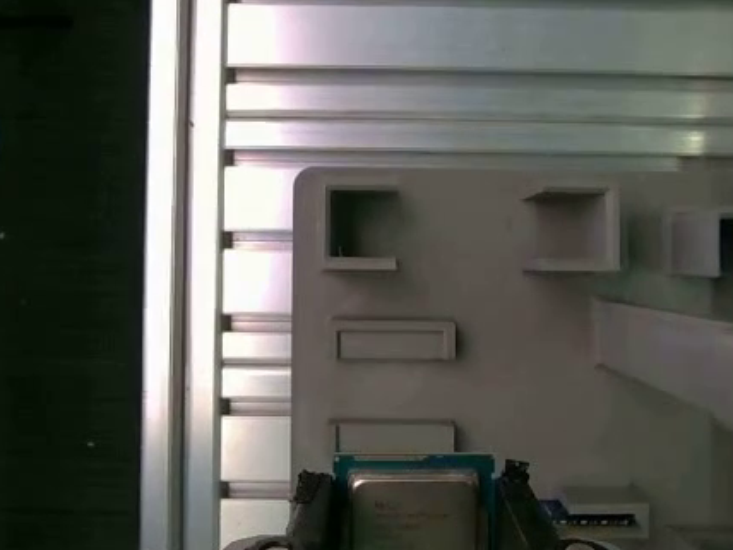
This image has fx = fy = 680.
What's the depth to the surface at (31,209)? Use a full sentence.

The surface at (31,209) sits 117.1 cm from the camera.

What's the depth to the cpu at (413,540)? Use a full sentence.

The cpu at (413,540) sits 15.3 cm from the camera.

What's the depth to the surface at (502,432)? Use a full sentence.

The surface at (502,432) sits 32.2 cm from the camera.

